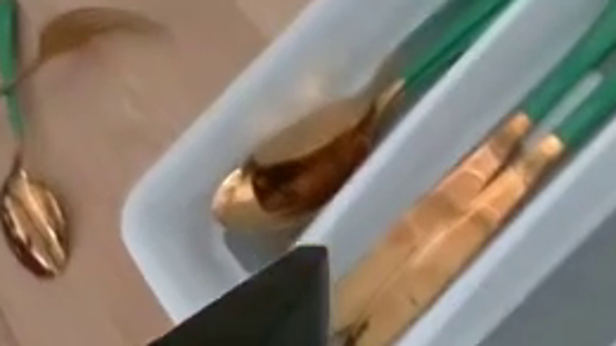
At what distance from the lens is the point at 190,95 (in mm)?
383

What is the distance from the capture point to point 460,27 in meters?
0.32

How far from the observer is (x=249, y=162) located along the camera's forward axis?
12.68 inches

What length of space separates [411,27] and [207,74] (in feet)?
0.36

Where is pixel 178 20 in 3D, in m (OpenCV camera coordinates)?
(-0.064, -0.078, 0.399)

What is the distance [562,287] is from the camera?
0.28m

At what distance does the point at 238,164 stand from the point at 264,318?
0.25 m

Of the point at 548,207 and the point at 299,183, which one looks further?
the point at 299,183

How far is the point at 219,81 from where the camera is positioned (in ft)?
1.24

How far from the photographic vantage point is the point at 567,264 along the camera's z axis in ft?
0.93

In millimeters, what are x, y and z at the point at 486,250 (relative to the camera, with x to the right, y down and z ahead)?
(70, 30, 295)

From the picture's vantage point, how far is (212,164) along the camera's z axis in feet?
1.06

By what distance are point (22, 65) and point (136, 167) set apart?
103 millimetres

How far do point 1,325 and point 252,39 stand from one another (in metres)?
0.18

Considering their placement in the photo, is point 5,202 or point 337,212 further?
point 5,202

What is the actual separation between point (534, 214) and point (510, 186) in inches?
1.17

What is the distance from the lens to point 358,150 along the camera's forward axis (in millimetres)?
314

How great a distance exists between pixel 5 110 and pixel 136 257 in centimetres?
16.7

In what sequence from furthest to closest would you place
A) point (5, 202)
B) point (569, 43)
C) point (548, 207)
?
point (5, 202) → point (569, 43) → point (548, 207)

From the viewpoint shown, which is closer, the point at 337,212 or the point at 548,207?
the point at 548,207

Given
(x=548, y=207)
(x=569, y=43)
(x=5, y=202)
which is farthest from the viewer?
(x=5, y=202)

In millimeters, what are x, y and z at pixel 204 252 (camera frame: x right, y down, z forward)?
(-42, 33, 332)

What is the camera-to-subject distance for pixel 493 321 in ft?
0.95
